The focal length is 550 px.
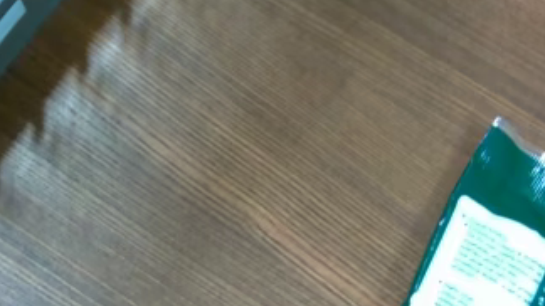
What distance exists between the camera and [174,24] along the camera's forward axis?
28.8 cm

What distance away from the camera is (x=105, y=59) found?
0.913 feet

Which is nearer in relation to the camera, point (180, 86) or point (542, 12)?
point (180, 86)

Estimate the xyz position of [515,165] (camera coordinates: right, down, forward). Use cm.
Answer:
(12.3, 0.7, 28.7)

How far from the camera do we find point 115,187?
0.26 m

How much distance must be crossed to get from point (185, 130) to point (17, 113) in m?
0.09

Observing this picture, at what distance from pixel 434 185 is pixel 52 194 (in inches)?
7.57

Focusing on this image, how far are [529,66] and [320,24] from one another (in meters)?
0.12

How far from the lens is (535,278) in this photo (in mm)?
270

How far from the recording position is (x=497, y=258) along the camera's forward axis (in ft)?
0.89

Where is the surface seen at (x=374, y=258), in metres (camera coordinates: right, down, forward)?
(0.050, 0.052, 0.274)

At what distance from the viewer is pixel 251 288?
263 millimetres

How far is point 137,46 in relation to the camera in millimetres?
282

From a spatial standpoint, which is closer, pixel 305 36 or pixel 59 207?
pixel 59 207

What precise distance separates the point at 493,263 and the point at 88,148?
206 millimetres

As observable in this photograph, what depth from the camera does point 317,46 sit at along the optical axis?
0.30m

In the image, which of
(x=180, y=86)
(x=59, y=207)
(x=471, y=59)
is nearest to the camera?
(x=59, y=207)

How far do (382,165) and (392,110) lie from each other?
0.03 m

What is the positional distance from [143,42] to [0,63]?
0.237 ft

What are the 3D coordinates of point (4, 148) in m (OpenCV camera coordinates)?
(-0.133, -0.002, 0.261)

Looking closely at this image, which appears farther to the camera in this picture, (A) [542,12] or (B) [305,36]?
(A) [542,12]

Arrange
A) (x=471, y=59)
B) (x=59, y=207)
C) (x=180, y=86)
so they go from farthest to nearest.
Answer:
(x=471, y=59), (x=180, y=86), (x=59, y=207)

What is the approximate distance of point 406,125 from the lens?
293mm
